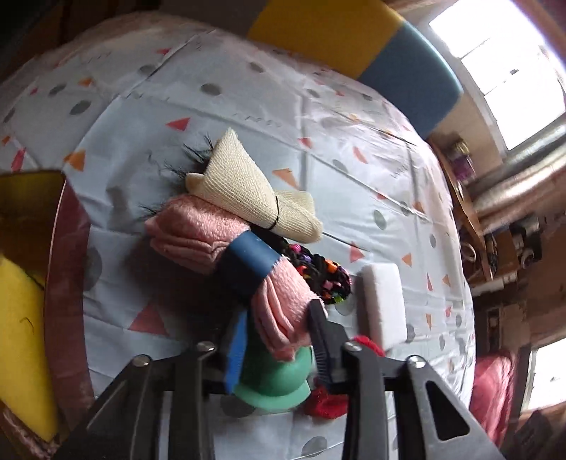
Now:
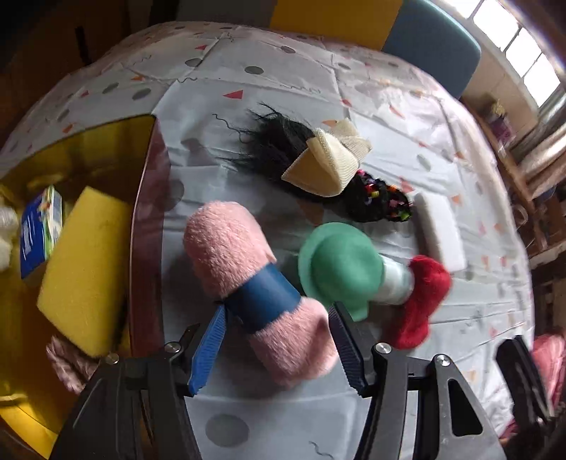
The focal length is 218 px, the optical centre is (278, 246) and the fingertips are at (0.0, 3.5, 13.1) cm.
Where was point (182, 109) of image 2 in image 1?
[116, 139]
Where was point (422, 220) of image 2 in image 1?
[367, 295]
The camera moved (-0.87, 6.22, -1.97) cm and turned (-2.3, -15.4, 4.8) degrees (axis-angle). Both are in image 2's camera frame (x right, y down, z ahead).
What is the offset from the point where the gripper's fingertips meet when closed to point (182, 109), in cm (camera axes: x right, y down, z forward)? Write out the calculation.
In image 1: (116, 139)
Lens distortion: too large to triangulate
Depth by eye ~ 19.4 cm
Right of the camera ~ -10.9 cm
Down from the camera ~ -15.7 cm
From the fingertips = (right, down, depth) - fingertips = (-10.9, -15.7, 19.4) - (0.0, 3.5, 13.1) = (-10.9, -19.2, 6.3) cm
Would closing now pinch that exact spot? no
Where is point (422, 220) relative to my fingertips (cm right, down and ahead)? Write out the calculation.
In image 1: (367, 295)
Lens distortion: too large to triangulate
Depth by eye ~ 20.2 cm
Right of the camera ~ 16.0 cm
Down from the camera ~ -2.9 cm
From the fingertips = (right, down, depth) - fingertips = (16.0, -2.9, 20.2) - (0.0, 3.5, 13.1) = (16.0, -6.4, 7.1) cm
Would closing now pinch that exact spot? no
